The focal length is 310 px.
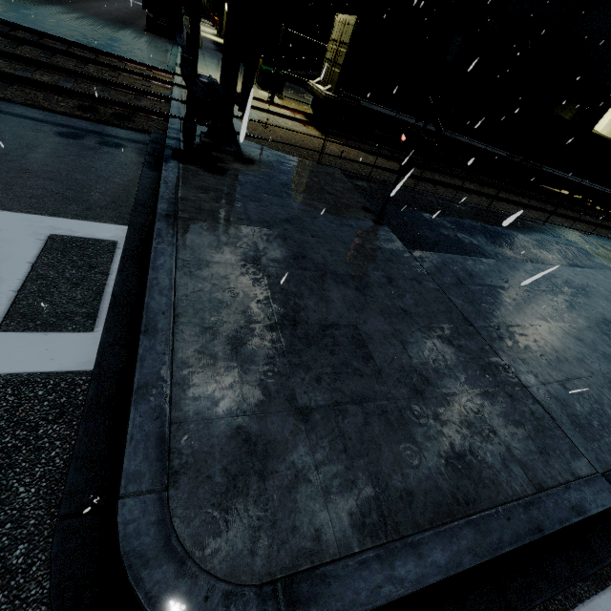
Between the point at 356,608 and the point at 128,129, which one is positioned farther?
the point at 128,129

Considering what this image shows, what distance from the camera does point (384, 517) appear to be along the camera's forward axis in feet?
8.86

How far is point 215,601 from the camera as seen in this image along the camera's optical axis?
199 centimetres

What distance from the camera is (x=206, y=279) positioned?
4.29 meters

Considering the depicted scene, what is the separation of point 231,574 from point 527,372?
5.10 metres

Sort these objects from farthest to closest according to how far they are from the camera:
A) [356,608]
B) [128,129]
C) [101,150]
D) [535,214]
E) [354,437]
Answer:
[535,214] → [128,129] → [101,150] → [354,437] → [356,608]

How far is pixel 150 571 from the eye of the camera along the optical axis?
6.55 feet

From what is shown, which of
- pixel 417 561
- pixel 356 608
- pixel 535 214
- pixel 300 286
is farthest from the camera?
pixel 535 214

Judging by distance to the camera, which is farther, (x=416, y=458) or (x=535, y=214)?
(x=535, y=214)

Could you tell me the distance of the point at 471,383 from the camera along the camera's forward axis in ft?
14.4

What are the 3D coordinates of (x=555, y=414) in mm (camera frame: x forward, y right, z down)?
(4434, 3623, 1586)

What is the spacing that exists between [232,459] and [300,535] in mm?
800

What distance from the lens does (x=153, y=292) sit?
377 cm

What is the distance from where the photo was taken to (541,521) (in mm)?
3111

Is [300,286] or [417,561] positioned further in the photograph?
[300,286]

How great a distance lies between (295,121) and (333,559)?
15.7 meters

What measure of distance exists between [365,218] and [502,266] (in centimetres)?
405

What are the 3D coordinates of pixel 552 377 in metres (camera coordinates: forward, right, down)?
(5.12, 4.13, 1.21)

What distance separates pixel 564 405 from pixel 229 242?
19.2 ft

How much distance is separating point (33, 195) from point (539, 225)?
18.3m

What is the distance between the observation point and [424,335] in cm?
489

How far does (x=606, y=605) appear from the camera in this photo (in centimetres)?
299

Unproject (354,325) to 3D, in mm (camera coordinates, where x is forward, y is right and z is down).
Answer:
(4547, 732, 291)
